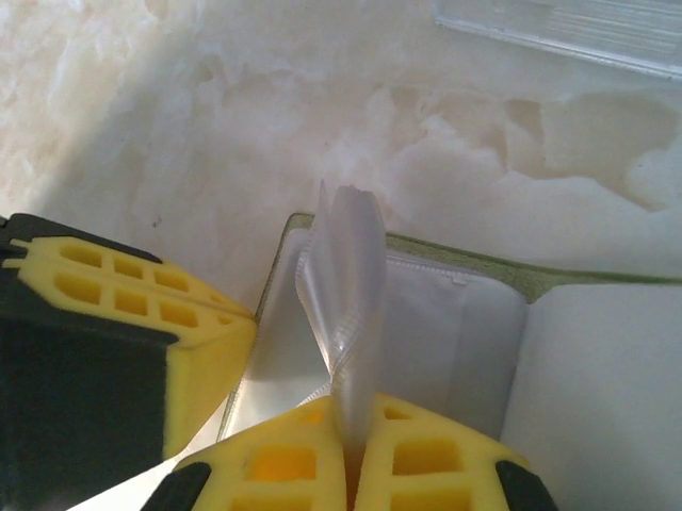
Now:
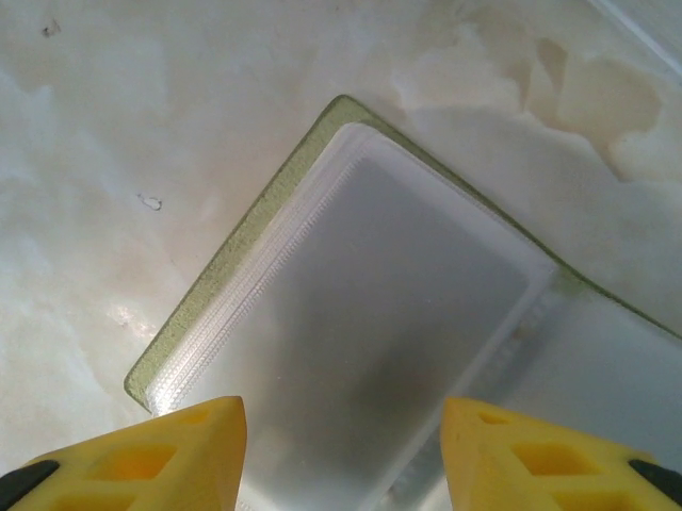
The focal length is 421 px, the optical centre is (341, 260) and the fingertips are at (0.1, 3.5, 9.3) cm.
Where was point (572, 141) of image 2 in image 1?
[572, 184]
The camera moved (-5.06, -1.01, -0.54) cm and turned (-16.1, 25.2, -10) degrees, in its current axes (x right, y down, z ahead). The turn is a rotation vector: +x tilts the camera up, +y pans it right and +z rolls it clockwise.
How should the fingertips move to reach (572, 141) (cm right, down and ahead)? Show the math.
In image 1: (572, 184)
Lens distortion: small
Corrected for the turn = (572, 184) rotated by (16.1, -25.2, 10) degrees = (394, 95)
Parallax in x = 394 − 572 = -178 px
Pixels from centre = 394 − 341 = 53 px
Depth = (focal length × move right − pixels from centre × move ahead) ÷ parallax = (421 × (-5.06) − 53 × (-0.54)) ÷ (-178) = (-2130.26 − (-28.62)) ÷ (-178) = -2101.64 ÷ (-178) = 11.8 cm
Right of the camera = (x − centre x) × depth ÷ focal length = (572 − 341) × 11.8 ÷ 421 = 6.5 cm
Down from the camera = (y − centre y) × depth ÷ focal length = (141 − 260) × 11.8 ÷ 421 = -3.3 cm
From the fingertips = (right, down, depth) − fingertips = (6.5, -3.3, 11.8) − (0.1, 3.5, 9.3) = (6.4, -6.8, 2.5) cm
Is that point where the fingertips would close? no
